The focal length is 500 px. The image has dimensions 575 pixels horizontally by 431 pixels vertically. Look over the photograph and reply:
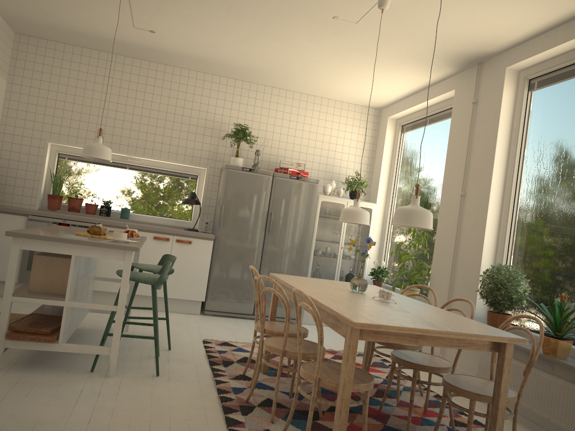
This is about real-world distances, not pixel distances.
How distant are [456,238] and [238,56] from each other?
2.98 metres

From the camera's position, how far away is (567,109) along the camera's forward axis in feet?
12.3

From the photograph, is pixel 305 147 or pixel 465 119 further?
pixel 305 147

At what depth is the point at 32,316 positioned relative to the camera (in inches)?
137

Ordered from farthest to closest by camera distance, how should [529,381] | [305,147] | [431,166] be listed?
[305,147] → [431,166] → [529,381]

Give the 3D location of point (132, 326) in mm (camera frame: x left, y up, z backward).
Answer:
(1461, -1083, -4686)

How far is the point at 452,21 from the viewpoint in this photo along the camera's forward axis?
12.7ft

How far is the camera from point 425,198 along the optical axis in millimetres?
5621

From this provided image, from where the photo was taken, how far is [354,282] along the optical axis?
11.0 feet

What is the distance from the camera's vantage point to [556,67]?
3.90m

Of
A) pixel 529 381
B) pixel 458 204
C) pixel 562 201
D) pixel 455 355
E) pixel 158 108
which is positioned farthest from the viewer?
pixel 158 108

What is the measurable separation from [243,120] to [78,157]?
2061 millimetres

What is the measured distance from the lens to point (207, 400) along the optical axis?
308cm

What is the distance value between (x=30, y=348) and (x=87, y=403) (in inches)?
25.6

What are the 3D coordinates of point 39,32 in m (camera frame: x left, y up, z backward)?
(2.77, 2.00, -5.56)

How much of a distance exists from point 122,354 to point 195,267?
6.32ft

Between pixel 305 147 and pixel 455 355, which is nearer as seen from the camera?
pixel 455 355

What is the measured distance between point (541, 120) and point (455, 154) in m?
0.94

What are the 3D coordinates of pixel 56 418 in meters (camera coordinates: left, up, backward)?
(1.18, -1.05, -2.53)

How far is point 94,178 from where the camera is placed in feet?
19.9

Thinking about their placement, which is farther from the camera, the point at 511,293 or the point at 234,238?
the point at 234,238

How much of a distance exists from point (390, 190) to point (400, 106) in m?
1.07

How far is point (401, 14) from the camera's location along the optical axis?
12.8 feet
